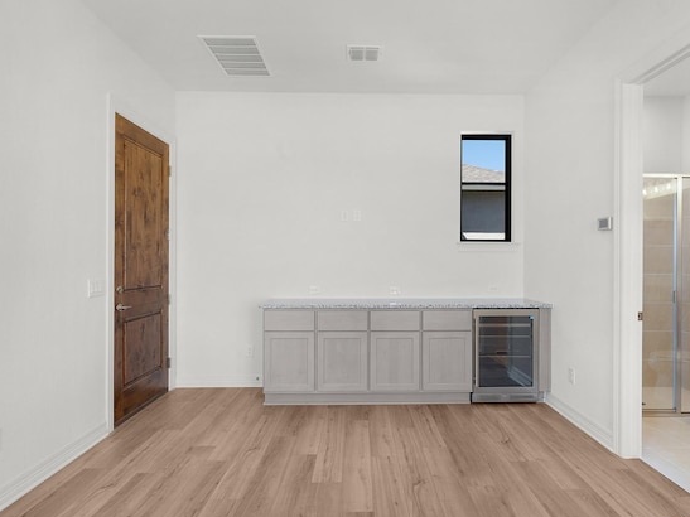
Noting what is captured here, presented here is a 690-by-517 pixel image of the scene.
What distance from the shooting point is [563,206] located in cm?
346

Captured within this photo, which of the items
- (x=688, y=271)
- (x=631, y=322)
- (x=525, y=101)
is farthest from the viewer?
(x=525, y=101)

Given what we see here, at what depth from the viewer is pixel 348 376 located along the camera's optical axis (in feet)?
12.2

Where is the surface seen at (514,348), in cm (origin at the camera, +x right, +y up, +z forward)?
(150, -80, 375)

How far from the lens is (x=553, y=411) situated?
353 cm

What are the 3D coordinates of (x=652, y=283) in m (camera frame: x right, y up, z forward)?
(2.55, -0.20, 3.45)

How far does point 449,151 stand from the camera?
4285 mm

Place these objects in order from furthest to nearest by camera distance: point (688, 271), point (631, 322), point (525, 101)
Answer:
point (525, 101) → point (688, 271) → point (631, 322)

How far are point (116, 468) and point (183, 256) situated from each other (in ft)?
6.85

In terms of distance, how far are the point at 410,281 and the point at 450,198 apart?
0.93m

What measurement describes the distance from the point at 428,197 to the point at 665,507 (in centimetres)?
298

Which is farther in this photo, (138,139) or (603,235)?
(138,139)

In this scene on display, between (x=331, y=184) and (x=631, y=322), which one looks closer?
(x=631, y=322)

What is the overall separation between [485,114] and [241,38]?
241 centimetres

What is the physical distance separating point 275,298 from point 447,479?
241 cm

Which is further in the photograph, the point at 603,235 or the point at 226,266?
the point at 226,266

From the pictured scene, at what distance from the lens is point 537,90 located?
394 cm

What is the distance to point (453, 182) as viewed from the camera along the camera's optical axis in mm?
4280

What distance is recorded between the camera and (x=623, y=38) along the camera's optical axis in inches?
105

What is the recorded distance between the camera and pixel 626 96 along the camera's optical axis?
8.75 ft

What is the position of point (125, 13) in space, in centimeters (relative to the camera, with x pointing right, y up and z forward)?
(-149, 167, 302)

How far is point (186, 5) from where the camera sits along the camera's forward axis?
2896 mm

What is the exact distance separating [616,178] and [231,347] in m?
3.57
